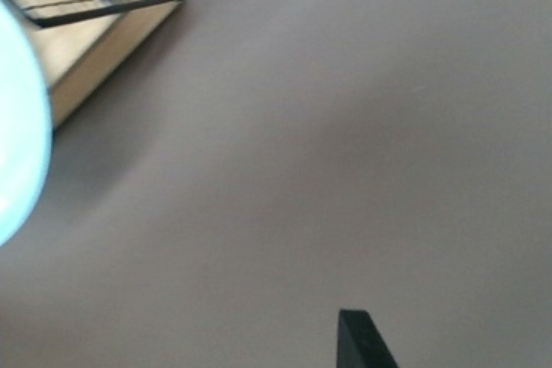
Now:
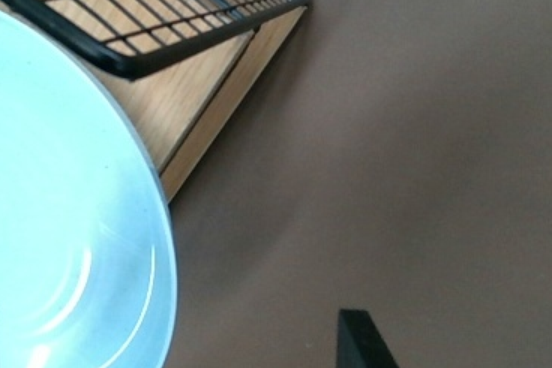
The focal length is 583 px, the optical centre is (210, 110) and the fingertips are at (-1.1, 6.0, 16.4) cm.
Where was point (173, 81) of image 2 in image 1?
[67, 34]
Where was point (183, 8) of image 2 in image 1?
out of view
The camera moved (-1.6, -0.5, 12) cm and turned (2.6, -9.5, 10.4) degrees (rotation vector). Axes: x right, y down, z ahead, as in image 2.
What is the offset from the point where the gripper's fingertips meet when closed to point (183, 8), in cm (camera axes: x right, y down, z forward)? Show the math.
Match in image 1: out of view, so can't triangulate
Estimated depth: about 16.4 cm
Right of the camera = (x - centre x) * depth / focal length = (183 - 210) * 16.4 / 583 = -0.8 cm
Down from the camera = (y - centre y) * depth / focal length = (8 - 110) * 16.4 / 583 = -2.9 cm
From the fingertips = (right, down, depth) - fingertips = (-0.8, -2.9, 16.4) - (-1.1, 6.0, 16.4) = (0.3, -8.9, 0.0) cm
Between the fingers? no
